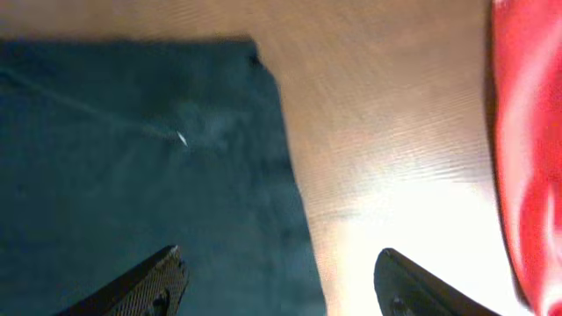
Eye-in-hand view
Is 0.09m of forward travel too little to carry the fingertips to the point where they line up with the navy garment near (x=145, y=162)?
Yes.

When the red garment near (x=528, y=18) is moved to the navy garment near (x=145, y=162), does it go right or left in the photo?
left

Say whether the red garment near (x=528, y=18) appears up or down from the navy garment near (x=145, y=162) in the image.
up

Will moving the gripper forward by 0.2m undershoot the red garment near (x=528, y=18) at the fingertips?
No.

